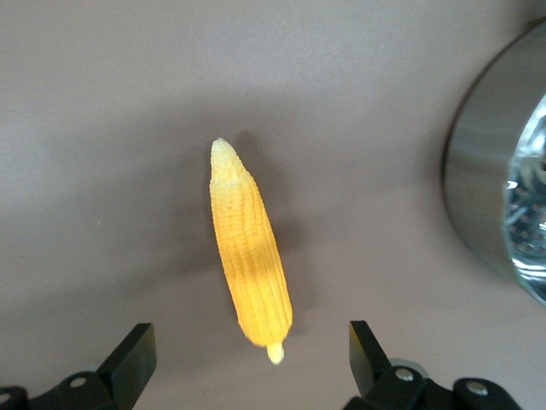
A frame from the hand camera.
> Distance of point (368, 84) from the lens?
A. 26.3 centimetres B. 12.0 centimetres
A
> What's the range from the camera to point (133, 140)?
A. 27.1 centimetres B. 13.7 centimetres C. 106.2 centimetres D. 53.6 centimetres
A
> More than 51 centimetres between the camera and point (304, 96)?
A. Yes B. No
B
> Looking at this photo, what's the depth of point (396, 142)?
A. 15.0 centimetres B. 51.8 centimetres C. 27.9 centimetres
C
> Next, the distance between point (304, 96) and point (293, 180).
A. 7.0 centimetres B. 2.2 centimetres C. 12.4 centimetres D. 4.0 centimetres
A
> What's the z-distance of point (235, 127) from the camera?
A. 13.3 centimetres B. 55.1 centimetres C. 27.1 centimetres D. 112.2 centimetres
C
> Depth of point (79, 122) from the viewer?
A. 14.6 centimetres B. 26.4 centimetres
B
